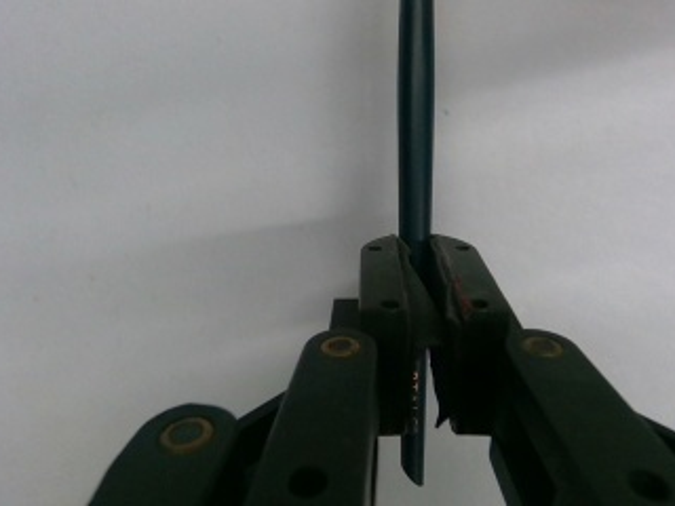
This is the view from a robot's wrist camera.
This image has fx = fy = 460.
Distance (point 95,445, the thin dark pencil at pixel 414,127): 4.3 in
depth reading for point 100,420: 4.6 in
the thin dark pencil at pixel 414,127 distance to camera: 3.3 in
